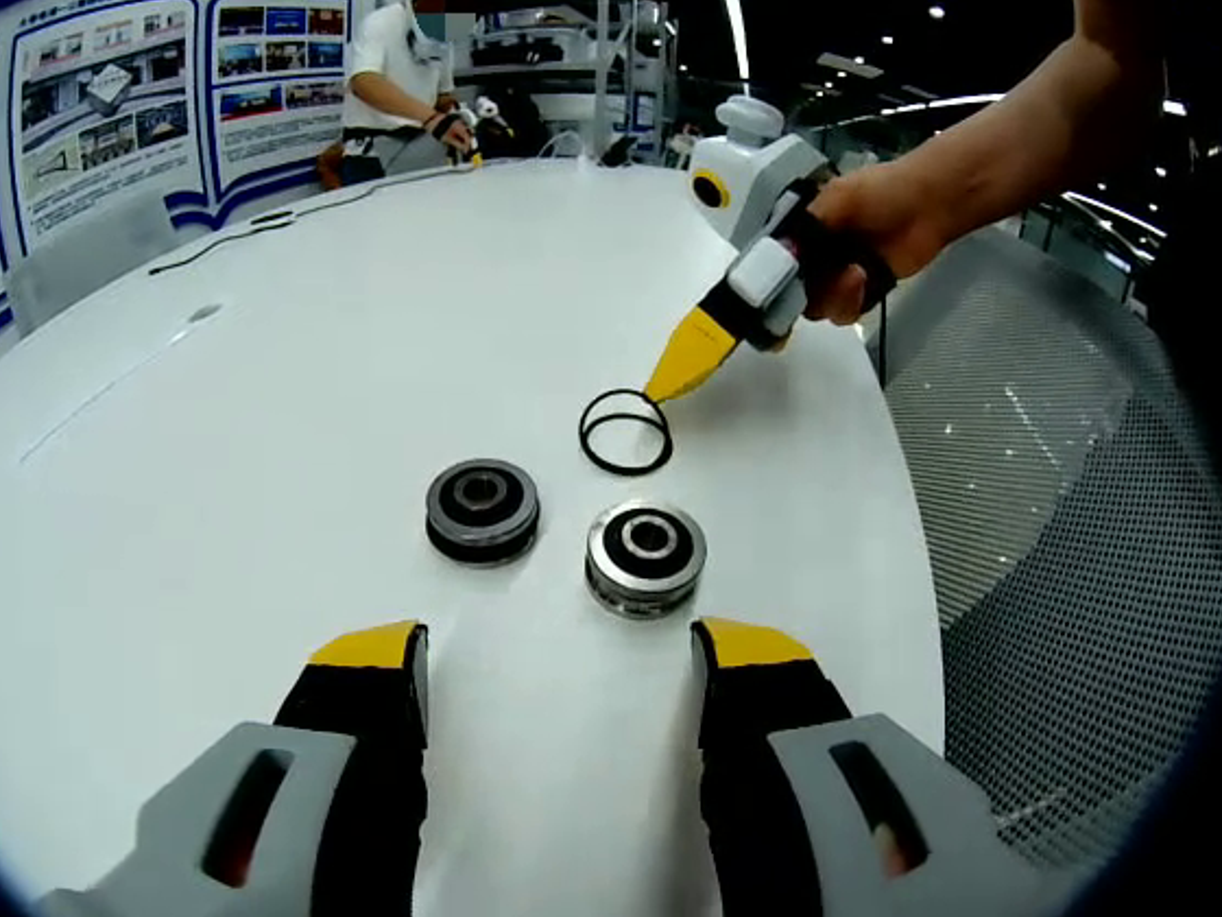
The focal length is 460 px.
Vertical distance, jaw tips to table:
26 mm.
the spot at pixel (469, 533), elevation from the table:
18 mm.
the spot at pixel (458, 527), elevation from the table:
18 mm.
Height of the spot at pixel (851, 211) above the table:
117 mm.
